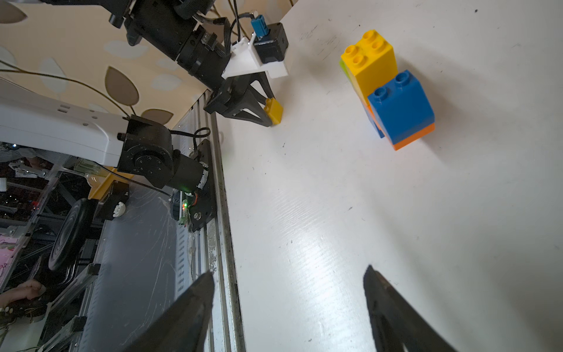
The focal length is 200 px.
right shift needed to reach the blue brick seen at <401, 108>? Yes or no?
Yes.
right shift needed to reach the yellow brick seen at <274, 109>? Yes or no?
No.
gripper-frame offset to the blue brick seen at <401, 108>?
0.085 m to the right, then 0.063 m up, then 0.088 m forward.
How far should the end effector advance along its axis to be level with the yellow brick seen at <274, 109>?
0.274 m.
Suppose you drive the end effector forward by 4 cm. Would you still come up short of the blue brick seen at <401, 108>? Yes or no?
Yes.
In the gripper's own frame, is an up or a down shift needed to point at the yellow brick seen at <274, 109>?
Up.
